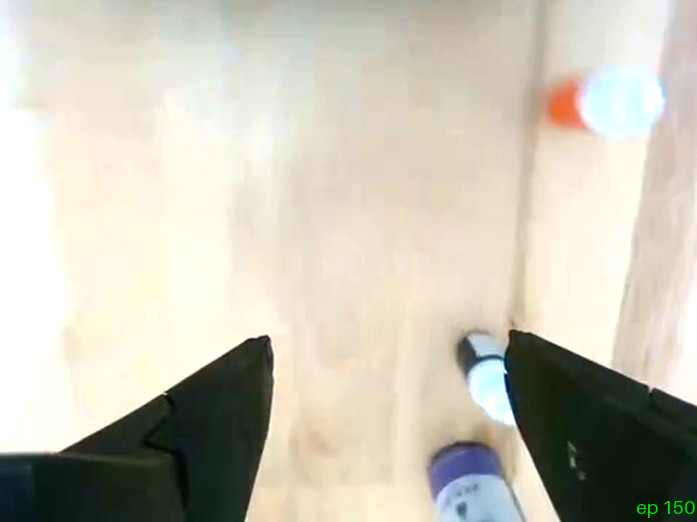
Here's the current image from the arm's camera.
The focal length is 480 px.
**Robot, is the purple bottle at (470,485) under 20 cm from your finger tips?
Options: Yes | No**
Yes

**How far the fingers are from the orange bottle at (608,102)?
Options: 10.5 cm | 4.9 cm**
10.5 cm

